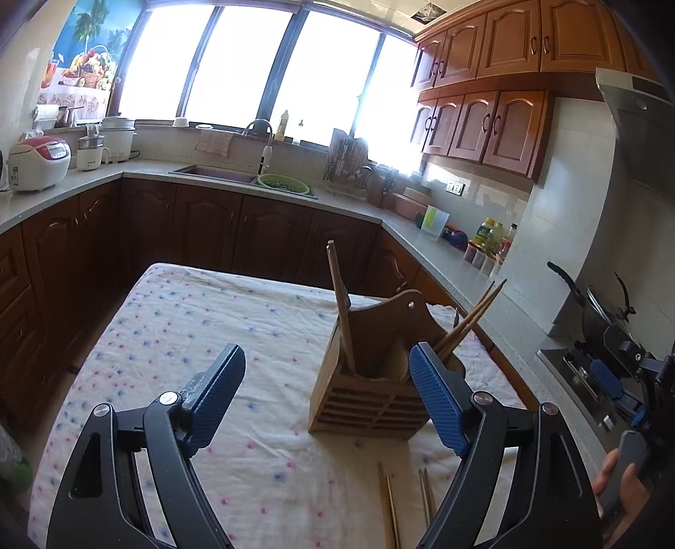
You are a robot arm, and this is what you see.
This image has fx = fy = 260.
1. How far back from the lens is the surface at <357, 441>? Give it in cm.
27.9 cm
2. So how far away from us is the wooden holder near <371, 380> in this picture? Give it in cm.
23.5 cm
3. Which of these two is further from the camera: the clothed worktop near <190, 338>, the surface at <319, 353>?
The surface at <319, 353>
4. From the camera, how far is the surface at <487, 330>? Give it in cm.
57.3 cm
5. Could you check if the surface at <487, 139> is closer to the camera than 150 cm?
Yep
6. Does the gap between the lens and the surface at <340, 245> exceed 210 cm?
Nope
